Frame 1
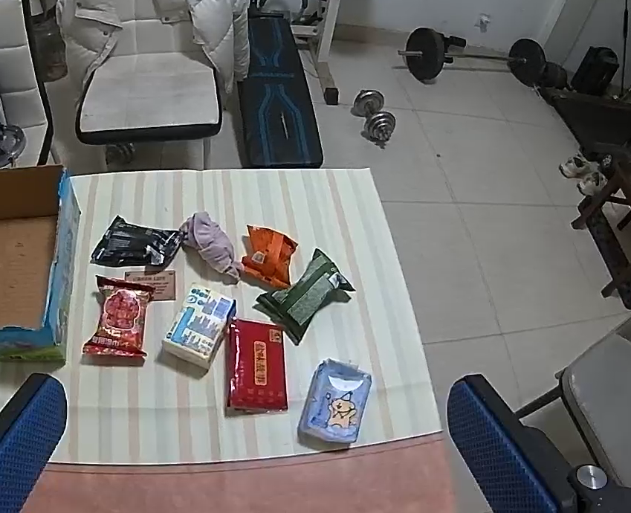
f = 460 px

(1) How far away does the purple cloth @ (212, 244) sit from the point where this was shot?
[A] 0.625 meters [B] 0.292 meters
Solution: A
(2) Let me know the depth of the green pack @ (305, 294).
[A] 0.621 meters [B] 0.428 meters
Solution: A
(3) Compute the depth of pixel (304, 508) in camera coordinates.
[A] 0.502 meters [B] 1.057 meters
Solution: A
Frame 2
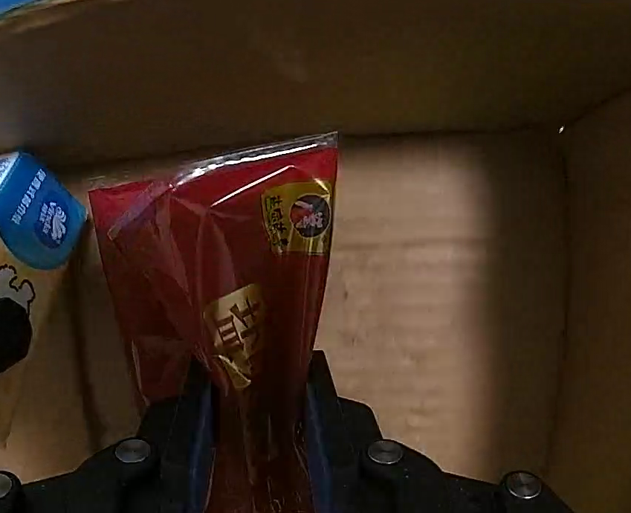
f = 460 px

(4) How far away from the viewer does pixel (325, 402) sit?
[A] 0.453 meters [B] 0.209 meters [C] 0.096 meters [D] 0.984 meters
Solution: C
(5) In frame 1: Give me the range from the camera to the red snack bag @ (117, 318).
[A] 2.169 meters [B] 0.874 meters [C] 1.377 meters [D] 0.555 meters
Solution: D
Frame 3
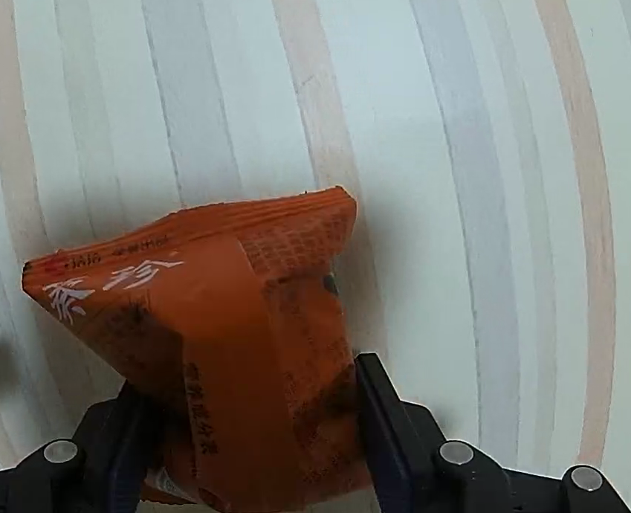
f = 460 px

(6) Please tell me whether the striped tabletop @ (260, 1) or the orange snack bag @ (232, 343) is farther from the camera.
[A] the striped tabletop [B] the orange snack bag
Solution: A
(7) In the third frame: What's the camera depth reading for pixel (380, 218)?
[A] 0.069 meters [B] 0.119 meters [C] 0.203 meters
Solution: B
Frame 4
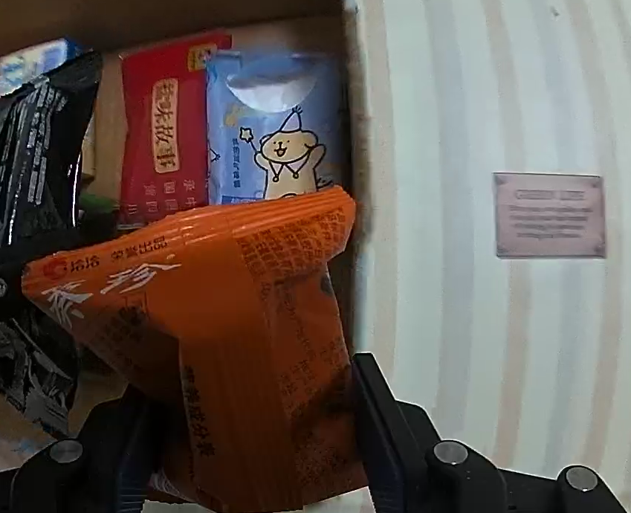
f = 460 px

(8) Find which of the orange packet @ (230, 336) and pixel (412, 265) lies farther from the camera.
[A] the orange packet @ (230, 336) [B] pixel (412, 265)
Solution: B
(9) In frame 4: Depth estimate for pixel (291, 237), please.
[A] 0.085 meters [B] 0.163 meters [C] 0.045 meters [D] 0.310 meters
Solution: A
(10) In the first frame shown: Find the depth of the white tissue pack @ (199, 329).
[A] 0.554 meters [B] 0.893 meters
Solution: A
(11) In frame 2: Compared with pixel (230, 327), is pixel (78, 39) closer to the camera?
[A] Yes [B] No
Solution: A
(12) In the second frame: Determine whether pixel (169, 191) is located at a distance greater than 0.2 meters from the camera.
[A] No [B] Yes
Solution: A
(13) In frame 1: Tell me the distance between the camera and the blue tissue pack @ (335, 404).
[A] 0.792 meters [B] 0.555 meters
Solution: B
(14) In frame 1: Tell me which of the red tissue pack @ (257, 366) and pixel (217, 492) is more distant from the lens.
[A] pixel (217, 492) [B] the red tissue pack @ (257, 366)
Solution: B
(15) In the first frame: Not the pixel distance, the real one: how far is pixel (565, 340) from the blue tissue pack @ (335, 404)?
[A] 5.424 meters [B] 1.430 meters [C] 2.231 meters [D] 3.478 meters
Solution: B
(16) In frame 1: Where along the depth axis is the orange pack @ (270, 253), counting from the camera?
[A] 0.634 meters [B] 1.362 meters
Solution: A
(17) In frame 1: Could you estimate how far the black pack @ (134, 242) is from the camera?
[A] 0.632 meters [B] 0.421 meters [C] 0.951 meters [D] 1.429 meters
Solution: A
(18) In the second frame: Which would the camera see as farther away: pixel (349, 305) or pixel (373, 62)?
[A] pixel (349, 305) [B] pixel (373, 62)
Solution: A
